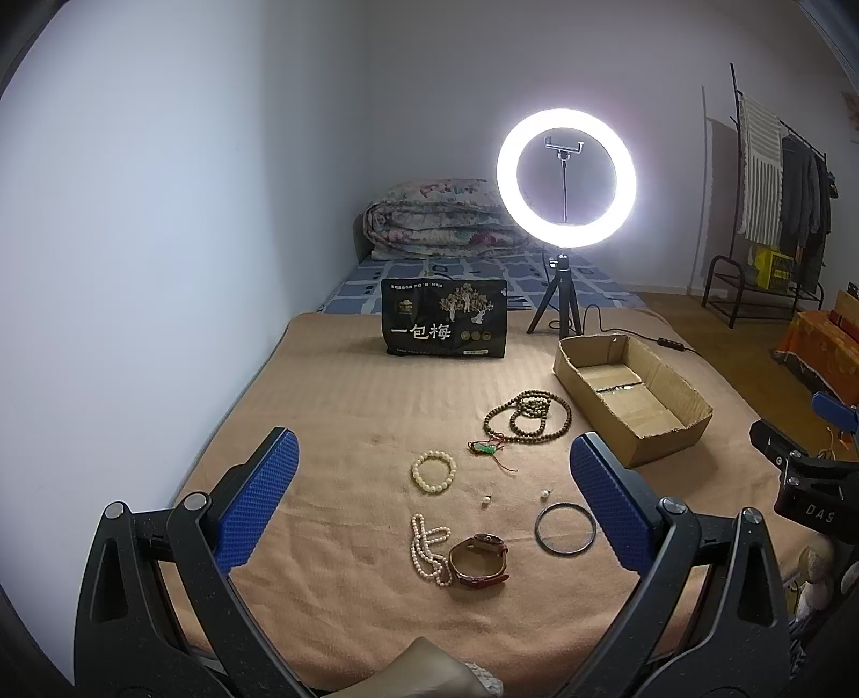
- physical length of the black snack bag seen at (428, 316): 23 centimetres.
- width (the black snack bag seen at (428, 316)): 14 centimetres.
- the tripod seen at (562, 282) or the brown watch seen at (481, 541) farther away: The tripod.
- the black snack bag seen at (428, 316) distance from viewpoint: 62 centimetres.
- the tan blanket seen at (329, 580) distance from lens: 25 centimetres.
